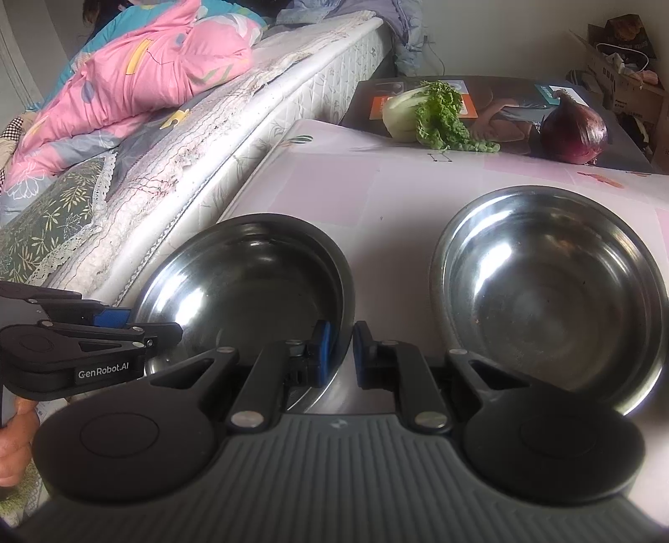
Compute the depth of the leafy cabbage in camera coordinates. 0.367 meters
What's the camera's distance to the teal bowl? no teal bowl in this image
